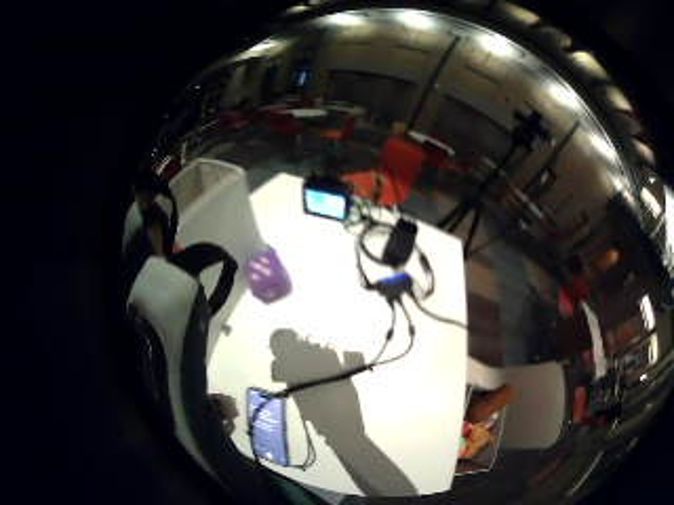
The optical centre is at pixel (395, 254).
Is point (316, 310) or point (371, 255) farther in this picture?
point (371, 255)

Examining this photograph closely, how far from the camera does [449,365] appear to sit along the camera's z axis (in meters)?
0.322

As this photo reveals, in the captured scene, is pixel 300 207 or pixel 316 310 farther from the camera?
pixel 300 207

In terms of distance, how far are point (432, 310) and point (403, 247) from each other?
0.561 ft

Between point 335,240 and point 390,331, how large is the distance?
9.96 inches

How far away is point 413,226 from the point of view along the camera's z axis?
48.2cm

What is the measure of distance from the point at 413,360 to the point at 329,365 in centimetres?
16.6

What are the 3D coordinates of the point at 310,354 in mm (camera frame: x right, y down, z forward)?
(-155, 183, 257)

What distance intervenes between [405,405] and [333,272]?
0.319 meters

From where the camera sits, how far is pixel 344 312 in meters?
0.327

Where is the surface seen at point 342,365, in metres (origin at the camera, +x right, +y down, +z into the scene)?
(-0.098, 0.204, 0.266)

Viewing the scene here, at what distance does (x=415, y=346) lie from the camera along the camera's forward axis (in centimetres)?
33.1

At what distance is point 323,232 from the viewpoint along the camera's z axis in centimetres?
42.0

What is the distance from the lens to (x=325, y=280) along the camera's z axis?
0.351 metres

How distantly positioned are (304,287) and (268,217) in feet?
0.779

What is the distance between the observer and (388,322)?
1.135 ft

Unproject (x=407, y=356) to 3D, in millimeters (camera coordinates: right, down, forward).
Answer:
(25, 208, 312)

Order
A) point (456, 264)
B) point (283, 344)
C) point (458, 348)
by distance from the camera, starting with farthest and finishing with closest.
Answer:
point (456, 264) → point (458, 348) → point (283, 344)

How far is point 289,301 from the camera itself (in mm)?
297

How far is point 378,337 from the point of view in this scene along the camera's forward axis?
1.049ft

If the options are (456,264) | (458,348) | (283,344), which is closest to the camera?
(283,344)

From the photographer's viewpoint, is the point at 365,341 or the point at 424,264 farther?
the point at 424,264

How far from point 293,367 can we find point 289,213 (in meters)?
0.383
